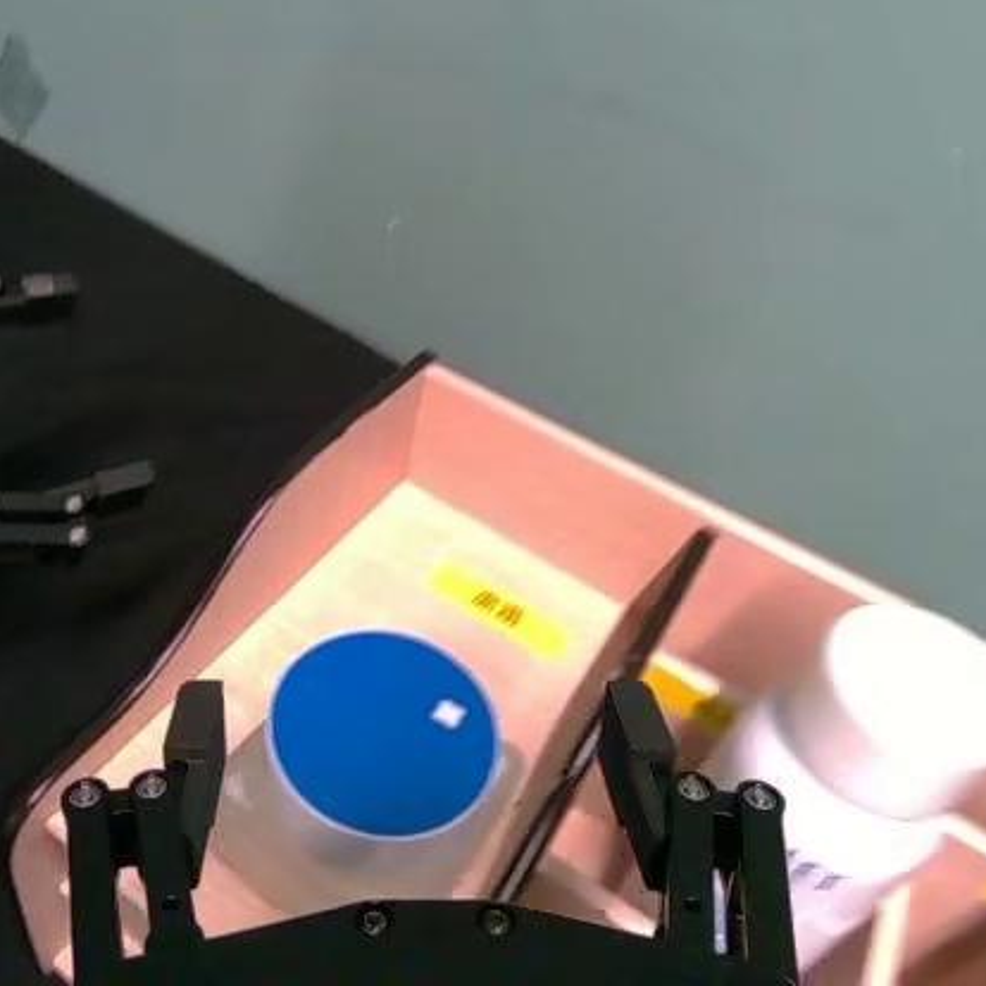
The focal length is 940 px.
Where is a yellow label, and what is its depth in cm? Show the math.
Pixel: (501, 610)
Edges: (435, 572), (565, 647)
Apparent size = √((565 − 435)² + (647 − 572)²) = 150 px
True size ≈ 5.0 cm
Distance from the camera = focal length × true size / apparent size = 940 × 5.0 / 150 = 31.3 cm
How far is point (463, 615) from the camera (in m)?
0.311
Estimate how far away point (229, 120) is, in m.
0.567
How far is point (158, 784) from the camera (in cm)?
13.8
